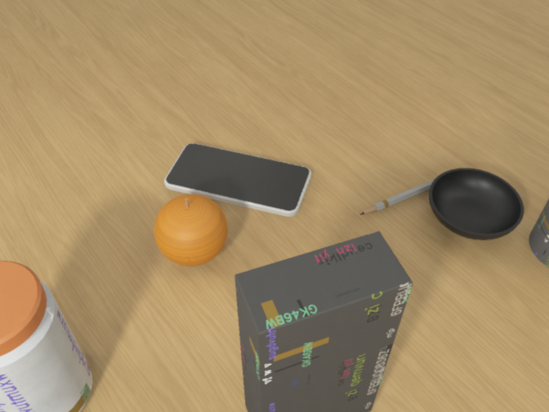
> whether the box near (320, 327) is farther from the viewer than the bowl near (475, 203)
No.
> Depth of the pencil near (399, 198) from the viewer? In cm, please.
Relative to the camera, the pencil near (399, 198) sits at a depth of 57 centimetres.
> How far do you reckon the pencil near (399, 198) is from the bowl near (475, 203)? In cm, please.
The real-world distance between the pencil near (399, 198) and the bowl near (475, 203) is approximately 8 centimetres.
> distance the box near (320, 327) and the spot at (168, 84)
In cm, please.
The box near (320, 327) and the spot at (168, 84) sit about 50 centimetres from each other.
